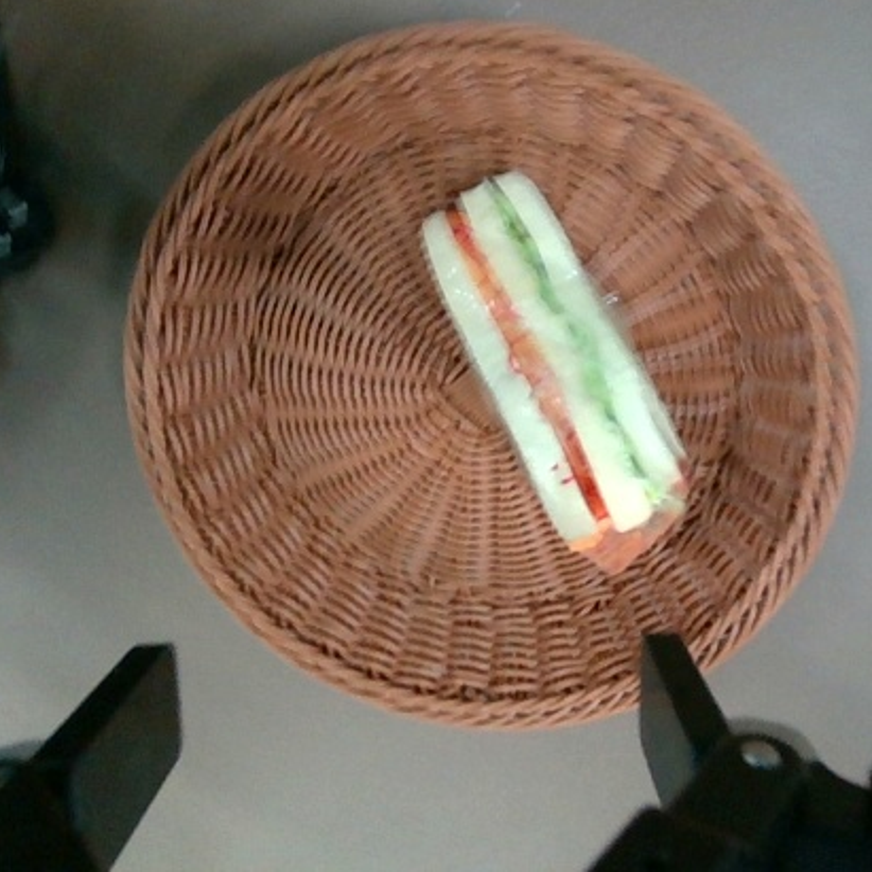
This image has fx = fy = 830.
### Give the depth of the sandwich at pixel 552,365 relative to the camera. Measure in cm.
The depth is 27.3 centimeters.

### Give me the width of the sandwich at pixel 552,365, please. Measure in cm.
Somewhere near 4.9 centimeters.

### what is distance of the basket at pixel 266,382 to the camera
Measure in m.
Close to 0.375 meters.

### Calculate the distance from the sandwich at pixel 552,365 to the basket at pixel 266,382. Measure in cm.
Around 16.4 centimeters, point to point.

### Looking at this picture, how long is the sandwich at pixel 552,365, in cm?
It's 14.8 centimeters long.

